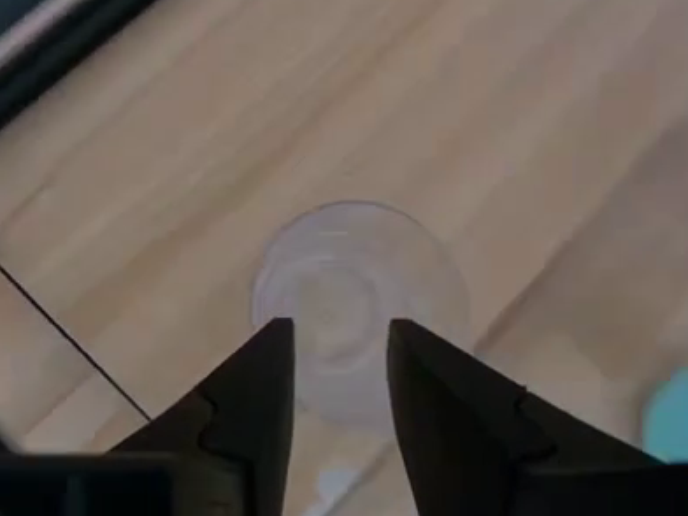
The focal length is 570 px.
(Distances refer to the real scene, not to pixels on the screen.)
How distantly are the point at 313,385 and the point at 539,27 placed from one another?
222 millimetres

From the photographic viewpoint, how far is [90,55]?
304mm

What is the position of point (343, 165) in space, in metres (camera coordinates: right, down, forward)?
(-0.001, -0.046, 0.282)

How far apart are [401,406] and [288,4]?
250 millimetres

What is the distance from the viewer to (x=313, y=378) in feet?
0.872

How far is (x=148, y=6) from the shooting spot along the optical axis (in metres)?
0.312

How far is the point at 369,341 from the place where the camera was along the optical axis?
0.895ft

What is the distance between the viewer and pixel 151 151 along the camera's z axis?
0.877 feet

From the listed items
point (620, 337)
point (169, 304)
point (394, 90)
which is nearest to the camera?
point (169, 304)

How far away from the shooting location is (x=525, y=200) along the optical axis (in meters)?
0.296

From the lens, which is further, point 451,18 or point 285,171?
point 451,18

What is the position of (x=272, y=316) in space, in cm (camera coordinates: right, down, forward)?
(-3.4, 2.8, 26.6)

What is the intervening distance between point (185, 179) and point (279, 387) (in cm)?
20.8

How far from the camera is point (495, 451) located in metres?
0.063

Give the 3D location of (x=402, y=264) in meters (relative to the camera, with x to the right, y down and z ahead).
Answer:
(0.028, 0.003, 0.280)

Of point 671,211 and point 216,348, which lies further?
point 671,211

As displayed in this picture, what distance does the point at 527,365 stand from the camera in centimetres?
33.3

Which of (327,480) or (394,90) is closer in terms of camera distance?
(327,480)

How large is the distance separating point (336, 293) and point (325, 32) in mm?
134

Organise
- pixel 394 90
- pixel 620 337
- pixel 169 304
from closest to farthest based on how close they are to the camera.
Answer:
1. pixel 169 304
2. pixel 394 90
3. pixel 620 337

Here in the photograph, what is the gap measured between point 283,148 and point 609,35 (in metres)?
0.189

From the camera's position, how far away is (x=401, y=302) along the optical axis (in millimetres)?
278

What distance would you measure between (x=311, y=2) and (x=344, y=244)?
0.128 m
